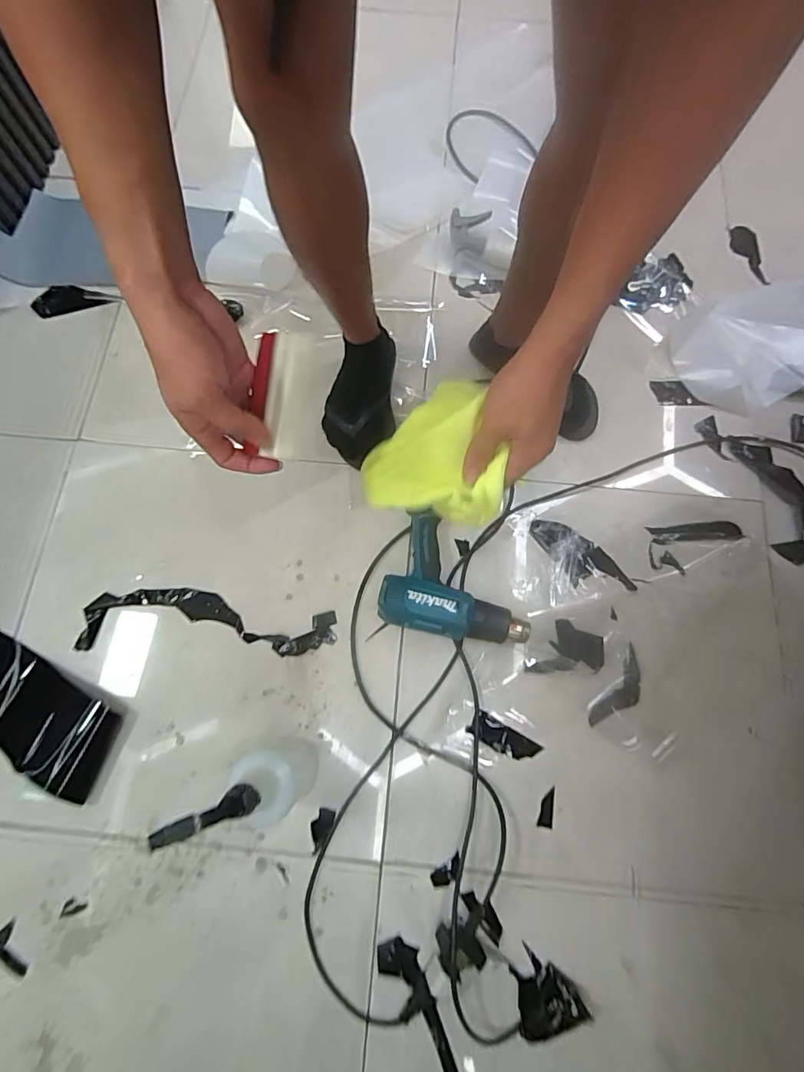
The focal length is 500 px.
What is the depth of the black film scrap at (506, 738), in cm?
75.8
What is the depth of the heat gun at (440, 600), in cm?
78.9
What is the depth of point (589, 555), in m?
0.832
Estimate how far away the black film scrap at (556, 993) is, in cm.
65.4
